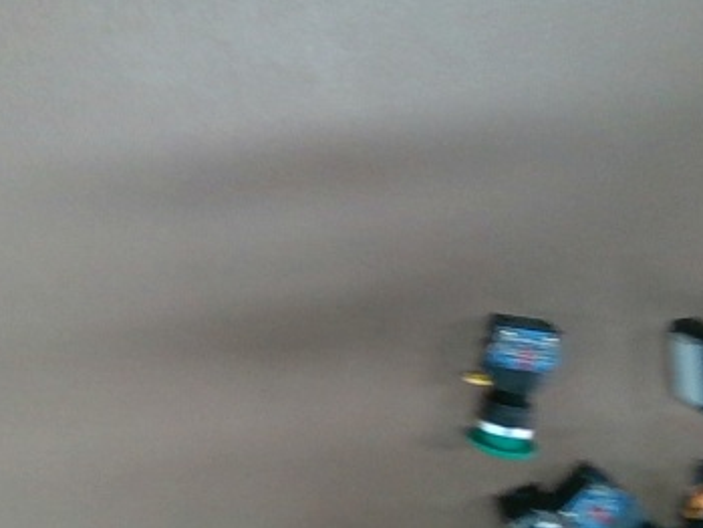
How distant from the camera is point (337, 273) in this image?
1.493 feet

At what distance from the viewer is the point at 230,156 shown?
437 mm

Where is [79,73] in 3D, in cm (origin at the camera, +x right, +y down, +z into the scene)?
(-15.0, -10.5, 42.2)

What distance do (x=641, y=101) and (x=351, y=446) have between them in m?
0.257

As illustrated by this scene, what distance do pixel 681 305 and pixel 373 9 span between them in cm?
24.5

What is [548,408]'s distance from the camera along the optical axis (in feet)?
1.577

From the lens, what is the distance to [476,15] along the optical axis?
0.428 meters

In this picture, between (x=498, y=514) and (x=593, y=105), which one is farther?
(x=498, y=514)

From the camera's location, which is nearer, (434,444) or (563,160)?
(563,160)

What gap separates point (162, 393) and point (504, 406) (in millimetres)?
204

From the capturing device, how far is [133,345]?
1.505 feet

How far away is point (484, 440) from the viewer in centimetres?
45.8

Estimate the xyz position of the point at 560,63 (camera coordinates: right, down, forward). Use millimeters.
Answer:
(111, -107, 436)

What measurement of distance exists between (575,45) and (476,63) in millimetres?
53

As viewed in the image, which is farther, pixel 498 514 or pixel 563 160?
pixel 498 514

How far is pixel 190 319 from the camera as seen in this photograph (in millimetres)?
457

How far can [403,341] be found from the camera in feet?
1.531

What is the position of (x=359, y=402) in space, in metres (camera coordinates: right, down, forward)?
(0.004, 0.084, 0.474)

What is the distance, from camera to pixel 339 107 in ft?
1.425

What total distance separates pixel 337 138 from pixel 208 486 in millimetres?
230

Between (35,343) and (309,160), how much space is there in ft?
0.651
